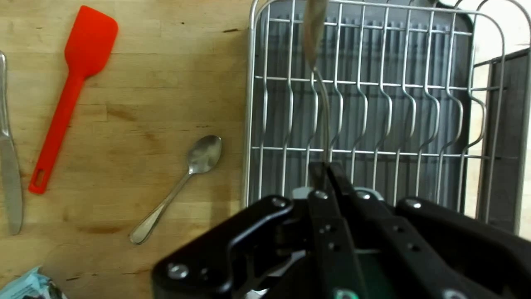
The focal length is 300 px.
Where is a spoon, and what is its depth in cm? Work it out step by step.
Position in the image: (203, 155)
Endpoints: (137, 244), (218, 136)
Apparent span = √((218 − 137)² + (244 − 136)²) = 135 px
Actual span ≈ 19.3 cm
Depth = focal length × actual span / apparent span = 300 × 19.3 / 135 = 42.9 cm
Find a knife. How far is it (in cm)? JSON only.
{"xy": [10, 171], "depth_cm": 41.2}
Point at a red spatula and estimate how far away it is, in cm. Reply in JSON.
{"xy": [94, 29], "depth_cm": 40.8}
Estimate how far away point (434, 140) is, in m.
0.416
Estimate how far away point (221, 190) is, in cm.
44.1
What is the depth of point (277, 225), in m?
0.115
